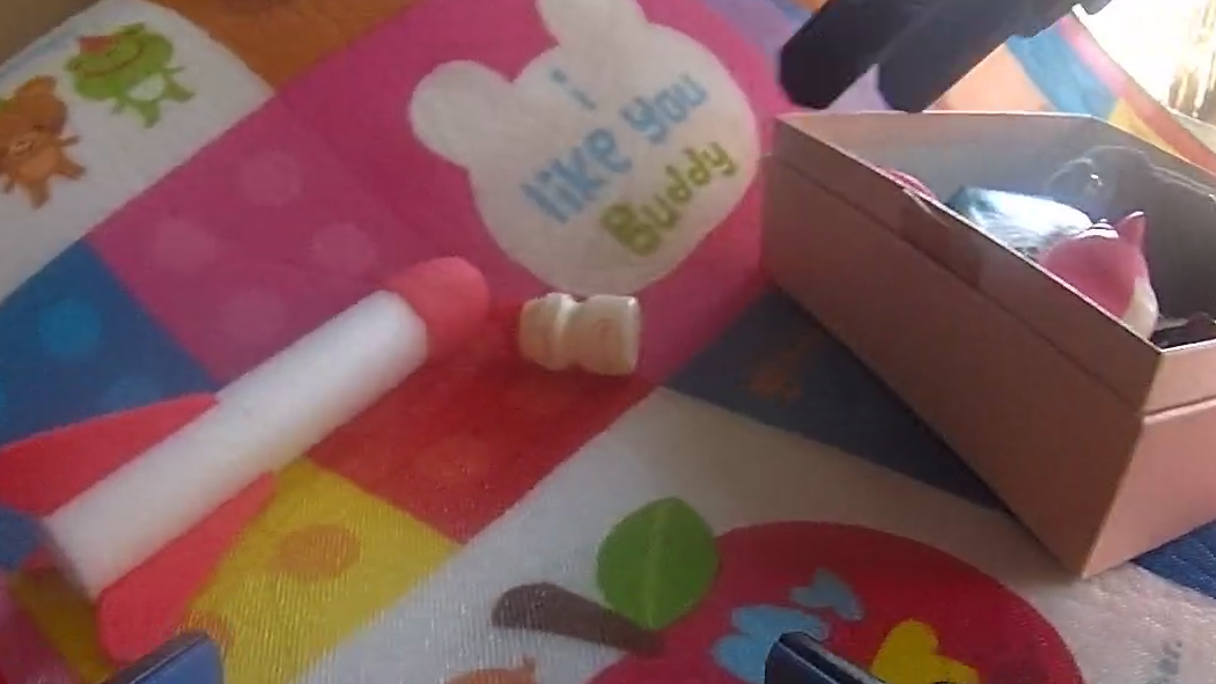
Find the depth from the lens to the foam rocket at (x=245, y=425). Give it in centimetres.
22.5 cm
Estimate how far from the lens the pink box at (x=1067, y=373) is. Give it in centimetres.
17.7 cm
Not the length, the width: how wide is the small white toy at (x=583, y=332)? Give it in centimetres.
2.4 cm
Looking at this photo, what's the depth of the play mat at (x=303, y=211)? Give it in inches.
12.1 in
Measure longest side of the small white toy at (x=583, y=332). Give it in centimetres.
4.0 cm
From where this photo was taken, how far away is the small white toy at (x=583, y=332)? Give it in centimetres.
27.0 cm
